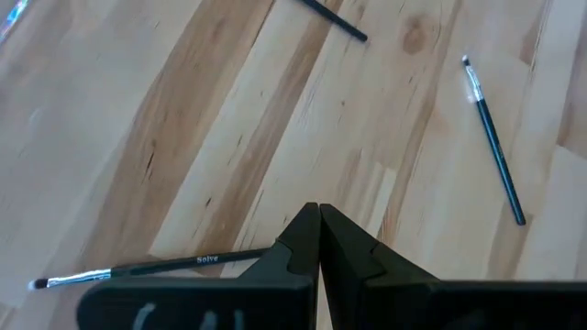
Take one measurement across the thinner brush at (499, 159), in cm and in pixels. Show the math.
Physical size ≈ 14.4 cm
Edges: (465, 55), (521, 225)
Size in pixels = √((521 − 465)² + (225 − 55)²) = 179 px
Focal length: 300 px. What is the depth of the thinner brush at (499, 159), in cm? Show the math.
Depth = focal length × physical size / size in pixels = 300 × 14.4 / 179 = 24.1 cm
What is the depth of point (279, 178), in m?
0.194
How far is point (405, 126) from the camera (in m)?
0.222
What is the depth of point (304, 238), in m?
0.075
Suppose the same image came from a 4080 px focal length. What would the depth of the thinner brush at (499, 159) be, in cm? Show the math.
Depth = focal length × physical size / size in pixels = 4080 × 14.4 / 179 = 328.2 cm
